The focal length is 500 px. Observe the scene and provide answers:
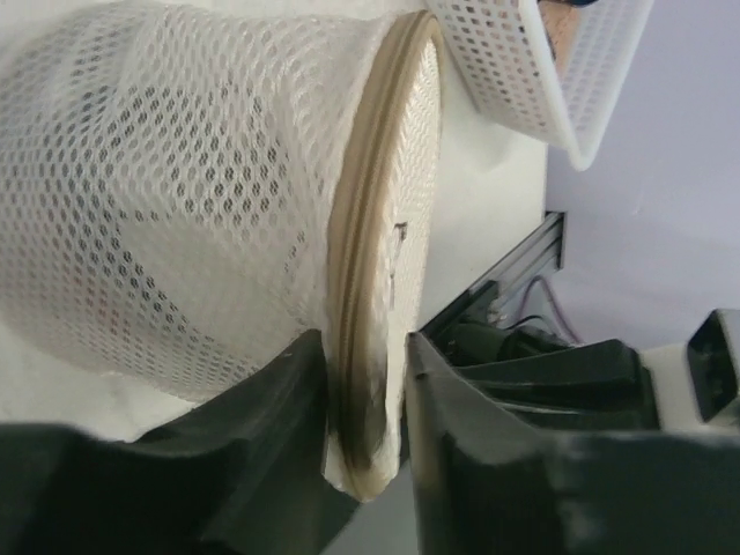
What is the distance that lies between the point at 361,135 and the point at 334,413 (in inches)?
2.78

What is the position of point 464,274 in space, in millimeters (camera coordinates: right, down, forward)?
(102, -3, 536)

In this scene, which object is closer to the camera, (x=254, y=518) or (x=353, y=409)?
(x=254, y=518)

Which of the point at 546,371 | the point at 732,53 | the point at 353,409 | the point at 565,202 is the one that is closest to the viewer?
the point at 353,409

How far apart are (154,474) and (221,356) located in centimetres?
12.5

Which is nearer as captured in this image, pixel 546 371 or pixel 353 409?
pixel 353 409

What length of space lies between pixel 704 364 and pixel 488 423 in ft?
0.63

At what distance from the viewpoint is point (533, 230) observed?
2.187 ft

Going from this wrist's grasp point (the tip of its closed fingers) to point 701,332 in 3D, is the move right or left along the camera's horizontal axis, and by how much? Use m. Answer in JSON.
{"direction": "right", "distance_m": 0.153}

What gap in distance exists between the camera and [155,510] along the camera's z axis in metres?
0.05

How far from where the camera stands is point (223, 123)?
0.476ft

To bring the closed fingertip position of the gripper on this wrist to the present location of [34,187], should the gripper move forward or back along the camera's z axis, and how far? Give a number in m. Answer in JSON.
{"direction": "forward", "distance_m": 0.019}

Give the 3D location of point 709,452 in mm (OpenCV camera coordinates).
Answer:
(22, 11, 32)

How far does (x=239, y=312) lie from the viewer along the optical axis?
15.3cm

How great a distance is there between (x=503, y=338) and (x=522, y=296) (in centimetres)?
20.9

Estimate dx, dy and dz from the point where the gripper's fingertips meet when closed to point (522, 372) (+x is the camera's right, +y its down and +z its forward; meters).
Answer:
(0.078, 0.029, 0.100)

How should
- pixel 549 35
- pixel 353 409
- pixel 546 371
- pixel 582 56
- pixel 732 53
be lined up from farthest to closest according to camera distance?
pixel 732 53, pixel 582 56, pixel 549 35, pixel 546 371, pixel 353 409

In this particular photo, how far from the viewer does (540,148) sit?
61.9cm

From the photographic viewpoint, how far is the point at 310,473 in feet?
0.36

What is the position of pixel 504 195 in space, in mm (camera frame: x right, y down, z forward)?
(154, -93, 569)

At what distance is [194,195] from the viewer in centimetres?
14.4

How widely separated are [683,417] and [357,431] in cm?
17.9

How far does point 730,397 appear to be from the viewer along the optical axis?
19.8 cm

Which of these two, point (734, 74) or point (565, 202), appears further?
point (565, 202)

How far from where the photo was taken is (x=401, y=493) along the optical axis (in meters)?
0.53

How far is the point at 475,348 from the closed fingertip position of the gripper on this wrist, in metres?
0.37

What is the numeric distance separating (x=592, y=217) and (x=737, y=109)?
210 millimetres
